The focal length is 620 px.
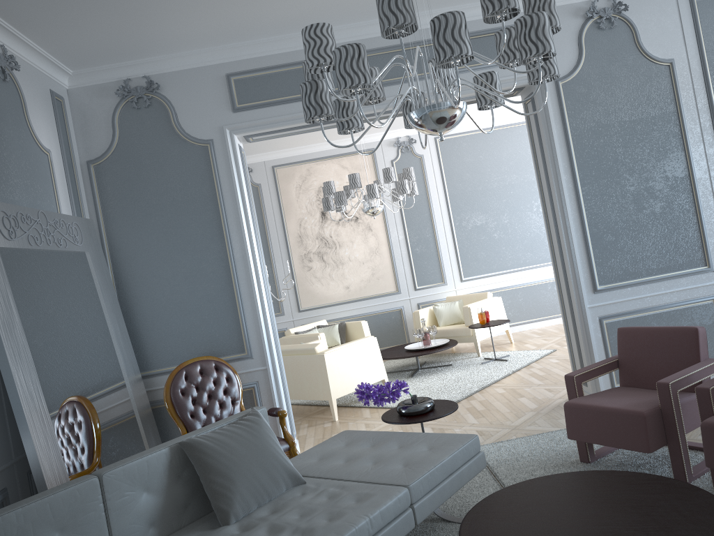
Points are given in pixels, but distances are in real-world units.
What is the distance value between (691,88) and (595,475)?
115 inches

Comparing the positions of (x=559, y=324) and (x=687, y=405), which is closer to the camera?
(x=687, y=405)

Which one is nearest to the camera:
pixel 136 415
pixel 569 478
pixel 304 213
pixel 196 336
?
pixel 569 478

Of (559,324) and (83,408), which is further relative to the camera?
(559,324)

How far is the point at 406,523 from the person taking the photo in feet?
7.44

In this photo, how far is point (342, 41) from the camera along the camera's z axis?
405cm

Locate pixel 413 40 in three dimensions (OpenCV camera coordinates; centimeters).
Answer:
(37, -142, 407)

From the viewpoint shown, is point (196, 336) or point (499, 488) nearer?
point (499, 488)

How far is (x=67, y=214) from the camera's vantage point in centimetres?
364

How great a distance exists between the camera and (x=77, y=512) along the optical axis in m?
2.04

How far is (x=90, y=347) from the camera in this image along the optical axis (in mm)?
3327

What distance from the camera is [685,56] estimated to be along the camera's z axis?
414cm

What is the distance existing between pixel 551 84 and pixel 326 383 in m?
2.81

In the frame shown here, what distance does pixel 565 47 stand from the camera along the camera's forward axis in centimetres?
411

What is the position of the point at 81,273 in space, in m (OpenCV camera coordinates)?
(-1.56, 0.09, 3.51)

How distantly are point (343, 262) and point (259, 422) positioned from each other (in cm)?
515

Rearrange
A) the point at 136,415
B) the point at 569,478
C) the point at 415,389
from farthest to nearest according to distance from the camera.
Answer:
the point at 415,389
the point at 136,415
the point at 569,478

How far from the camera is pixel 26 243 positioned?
2946 millimetres

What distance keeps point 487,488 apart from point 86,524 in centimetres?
187

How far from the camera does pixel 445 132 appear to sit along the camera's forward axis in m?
2.35

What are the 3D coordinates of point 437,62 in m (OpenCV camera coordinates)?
(0.25, -0.60, 1.92)

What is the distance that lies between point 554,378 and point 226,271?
9.25 ft

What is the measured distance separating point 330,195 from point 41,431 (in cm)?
390
